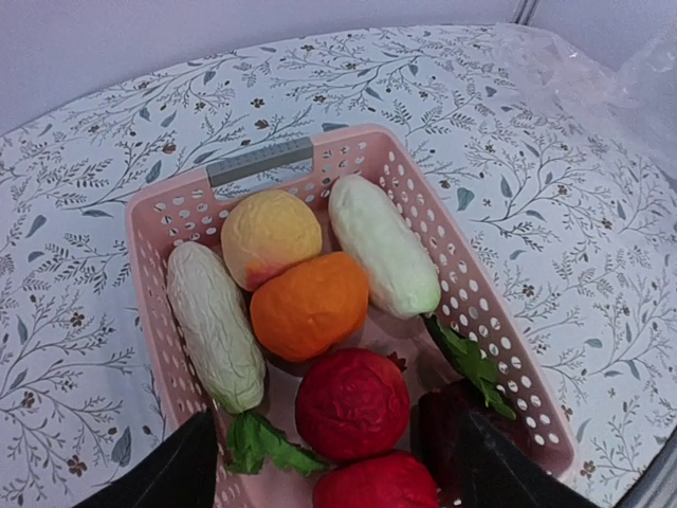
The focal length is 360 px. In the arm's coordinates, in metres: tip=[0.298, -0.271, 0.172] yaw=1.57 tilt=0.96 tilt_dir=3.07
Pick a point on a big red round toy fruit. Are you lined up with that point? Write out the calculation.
Big red round toy fruit: pixel (353, 397)
Going straight down, the gripper lands at: (317, 432)
Offset right in the image ≈ 0.019 m
Offset up in the image ≈ 0.021 m
Image right, in the arm's axes = (cos(yaw), sin(yaw)) = (cos(1.57), sin(1.57)) = (0.001, 1.000)
Image up, in the arm's axes = (-sin(yaw), cos(yaw)) = (-1.000, 0.001)
Move = offset right * image right + offset up * image up = 0.019 * (0.001, 1.000) + 0.021 * (-1.000, 0.001) = (-0.021, 0.019) m
New position = tip + move = (0.298, -0.271) + (-0.021, 0.019) = (0.277, -0.252) m
Distance to move = sqrt((-0.021)^2 + 0.019^2) = 0.028 m
Lined up (within 0.02 m)? 0.028 >= 0.02, so no
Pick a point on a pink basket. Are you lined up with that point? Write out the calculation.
Pink basket: pixel (180, 209)
Going straight down, the gripper lands at: (317, 432)
Offset right in the image ≈ -0.105 m
Offset up in the image ≈ 0.148 m
Image right, in the arm's axes = (cos(yaw), sin(yaw)) = (cos(1.57), sin(1.57)) = (0.001, 1.000)
Image up, in the arm's axes = (-sin(yaw), cos(yaw)) = (-1.000, 0.001)
Move = offset right * image right + offset up * image up = -0.105 * (0.001, 1.000) + 0.148 * (-1.000, 0.001) = (-0.148, -0.105) m
New position = tip + move = (0.298, -0.271) + (-0.148, -0.105) = (0.150, -0.376) m
Distance to move = sqrt((-0.148)^2 + (-0.105)^2) = 0.181 m
Lined up (within 0.02 m)? 0.181 >= 0.02, so no
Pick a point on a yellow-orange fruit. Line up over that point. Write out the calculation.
Yellow-orange fruit: pixel (271, 232)
Going straight down, the gripper lands at: (317, 432)
Offset right in the image ≈ -0.033 m
Offset up in the image ≈ 0.123 m
Image right, in the arm's axes = (cos(yaw), sin(yaw)) = (cos(1.57), sin(1.57)) = (0.001, 1.000)
Image up, in the arm's axes = (-sin(yaw), cos(yaw)) = (-1.000, 0.001)
Move = offset right * image right + offset up * image up = -0.033 * (0.001, 1.000) + 0.123 * (-1.000, 0.001) = (-0.123, -0.033) m
New position = tip + move = (0.298, -0.271) + (-0.123, -0.033) = (0.175, -0.304) m
Distance to move = sqrt((-0.123)^2 + (-0.033)^2) = 0.127 m
Lined up before the move (within 0.02 m)? 0.127 >= 0.02, so no
